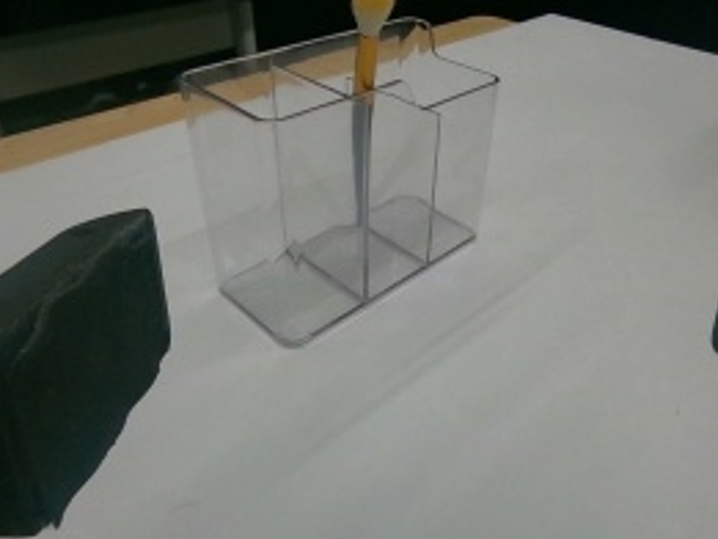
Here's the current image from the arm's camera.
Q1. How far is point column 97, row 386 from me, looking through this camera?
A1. Roughly 0.077 meters.

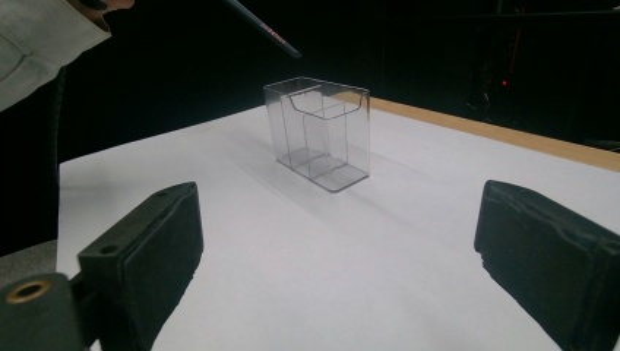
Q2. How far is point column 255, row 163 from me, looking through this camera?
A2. Roughly 0.439 meters.

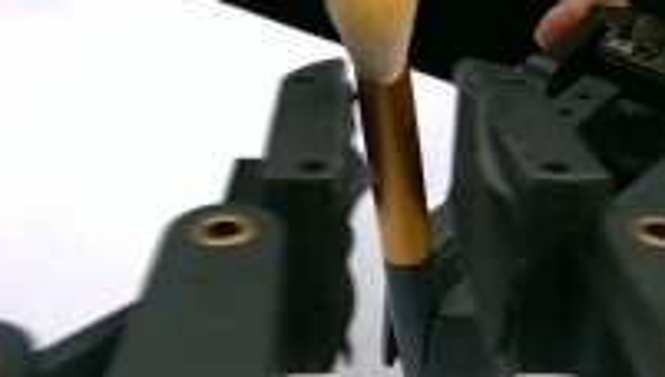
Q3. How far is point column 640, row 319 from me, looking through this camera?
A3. Roughly 0.069 meters.

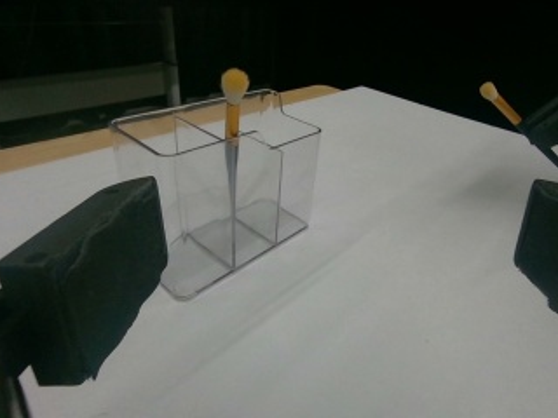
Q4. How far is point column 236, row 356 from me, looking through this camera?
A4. Roughly 0.212 meters.

